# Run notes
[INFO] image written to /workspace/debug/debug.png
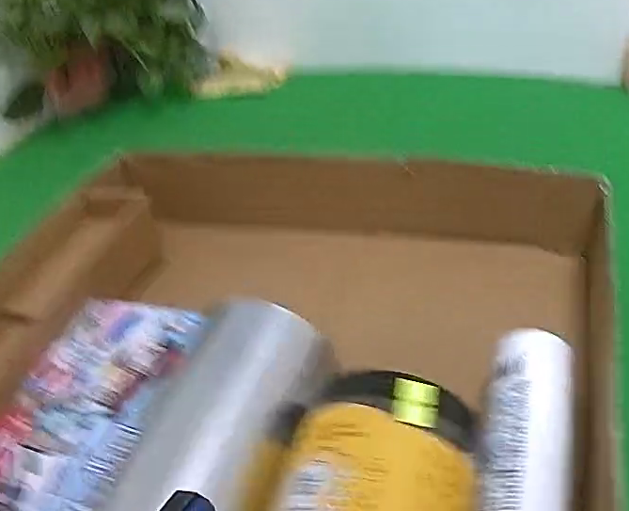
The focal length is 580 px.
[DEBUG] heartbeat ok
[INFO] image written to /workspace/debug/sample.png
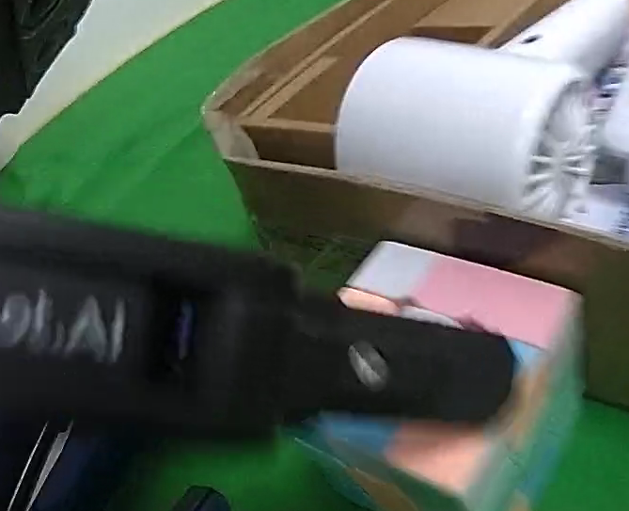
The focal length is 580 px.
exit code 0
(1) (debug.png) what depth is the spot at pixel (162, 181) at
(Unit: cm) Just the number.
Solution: 61.5
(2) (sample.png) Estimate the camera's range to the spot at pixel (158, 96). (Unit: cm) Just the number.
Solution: 58.1
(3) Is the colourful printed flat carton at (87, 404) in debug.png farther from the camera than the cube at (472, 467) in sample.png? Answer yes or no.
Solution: yes
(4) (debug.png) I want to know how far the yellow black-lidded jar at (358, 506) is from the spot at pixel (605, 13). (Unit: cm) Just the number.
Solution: 86.7
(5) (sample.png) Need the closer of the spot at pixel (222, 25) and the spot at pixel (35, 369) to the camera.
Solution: spot at pixel (35, 369)
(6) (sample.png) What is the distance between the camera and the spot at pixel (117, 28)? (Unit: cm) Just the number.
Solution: 75.1
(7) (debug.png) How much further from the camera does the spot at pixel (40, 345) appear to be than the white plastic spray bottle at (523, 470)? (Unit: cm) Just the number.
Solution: 16.5
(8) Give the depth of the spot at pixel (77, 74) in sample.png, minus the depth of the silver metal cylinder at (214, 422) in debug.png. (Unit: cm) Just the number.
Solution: 44.5
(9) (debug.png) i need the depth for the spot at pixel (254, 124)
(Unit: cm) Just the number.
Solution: 85.2
